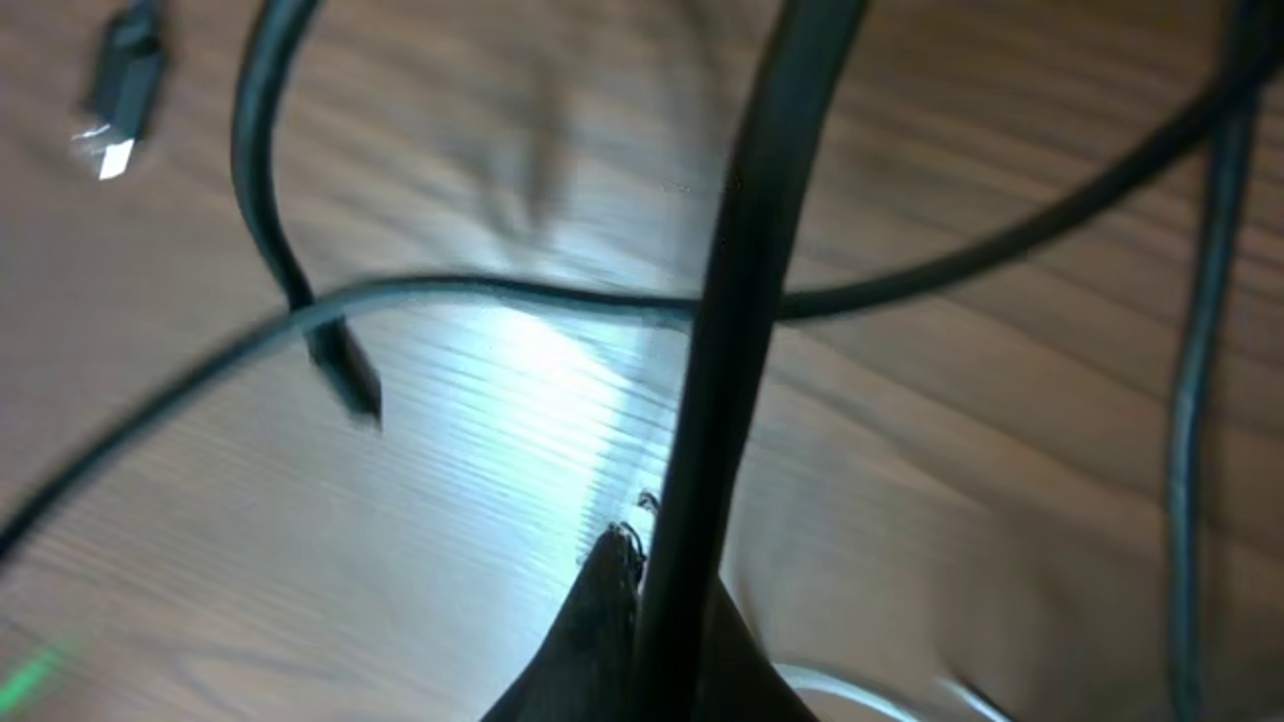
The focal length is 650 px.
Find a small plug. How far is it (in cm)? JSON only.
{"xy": [117, 103], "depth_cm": 17.3}
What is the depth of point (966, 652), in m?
0.20
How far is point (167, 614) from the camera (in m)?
0.28
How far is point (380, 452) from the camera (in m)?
0.21
